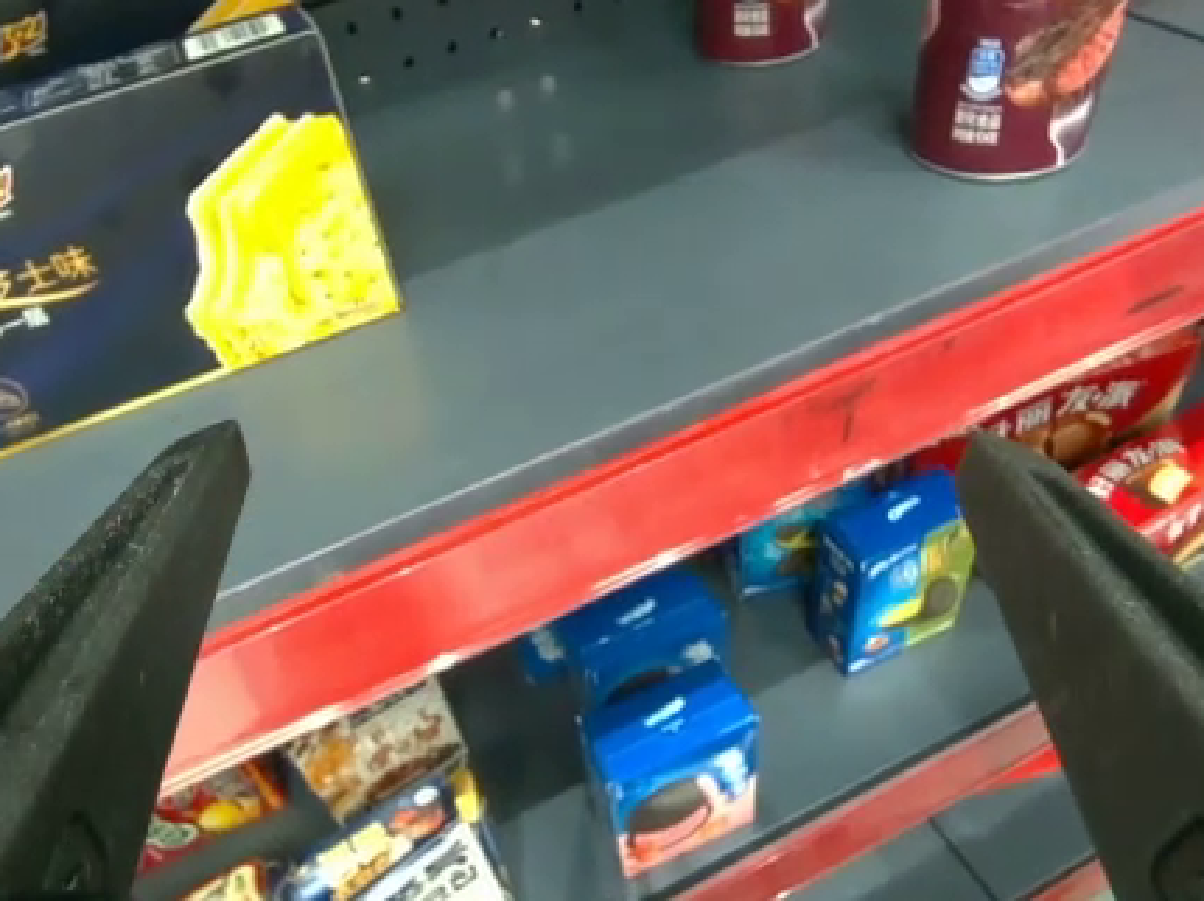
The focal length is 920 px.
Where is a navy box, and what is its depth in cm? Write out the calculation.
Location: (93, 261)
Edge pixels: (39, 81), (141, 401)
Span in pixels = √((141 − 39)² + (401 − 81)²) = 336 px
Real span ≈ 10.6 cm
Depth = focal length × real span ÷ span in pixels = 920 × 10.6 ÷ 336 = 29.0 cm
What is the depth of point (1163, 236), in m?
0.33
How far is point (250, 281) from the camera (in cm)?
31.8
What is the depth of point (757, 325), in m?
0.32
